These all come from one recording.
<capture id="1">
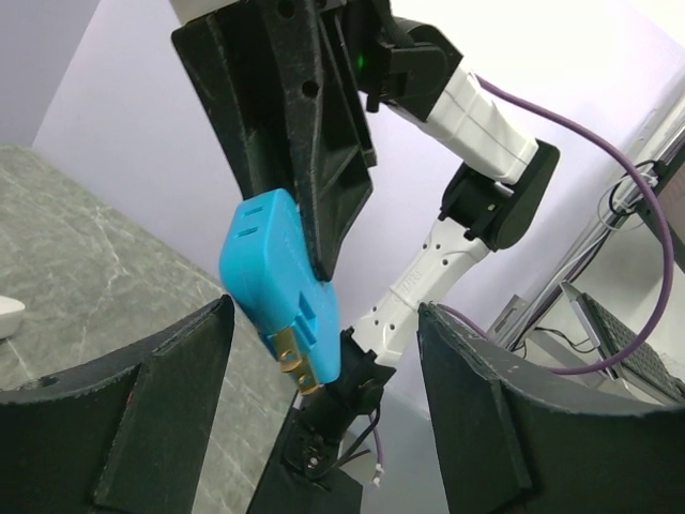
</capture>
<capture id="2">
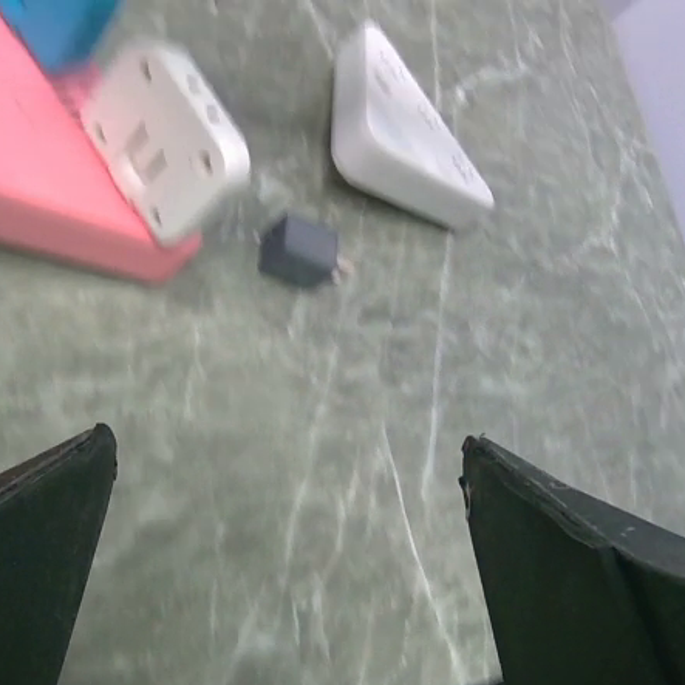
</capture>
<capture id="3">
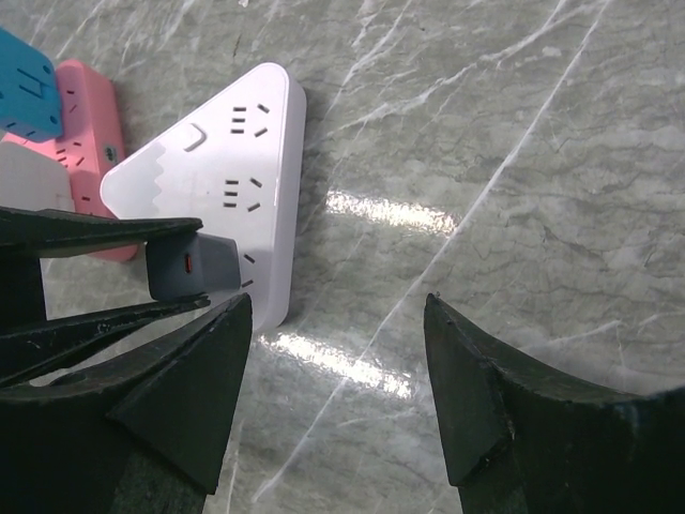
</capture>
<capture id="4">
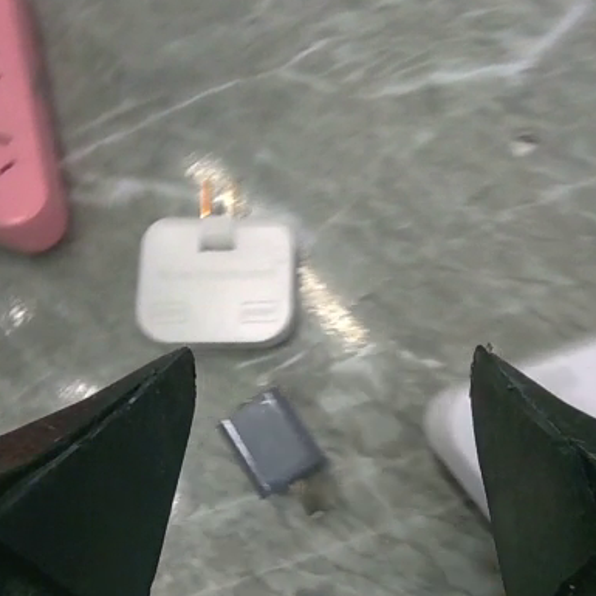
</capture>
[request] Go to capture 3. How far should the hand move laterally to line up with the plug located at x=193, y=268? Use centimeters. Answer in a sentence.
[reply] The side-to-side move that centers the gripper on the plug located at x=193, y=268 is 6.3 centimeters to the left.
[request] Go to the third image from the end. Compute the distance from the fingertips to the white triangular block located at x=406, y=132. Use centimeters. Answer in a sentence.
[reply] The gap from the gripper tips to the white triangular block located at x=406, y=132 is around 28.2 centimeters.
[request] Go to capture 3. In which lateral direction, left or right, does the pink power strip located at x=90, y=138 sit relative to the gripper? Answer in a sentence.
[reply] For alignment with the pink power strip located at x=90, y=138, the direction of travel is left.
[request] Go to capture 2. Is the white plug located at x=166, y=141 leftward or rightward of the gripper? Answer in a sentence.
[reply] The lateral correction needed for the white plug located at x=166, y=141 is to the left.
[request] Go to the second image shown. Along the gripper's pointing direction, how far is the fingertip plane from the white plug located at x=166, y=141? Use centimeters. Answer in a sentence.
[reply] Looking down the gripper's axis, the fingertips are behind the white plug located at x=166, y=141 by 13.0 centimeters.
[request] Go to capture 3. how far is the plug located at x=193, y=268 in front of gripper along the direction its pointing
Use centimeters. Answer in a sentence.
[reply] In the gripper's forward direction, the gap from the tips to the plug located at x=193, y=268 measures 3.0 centimeters.
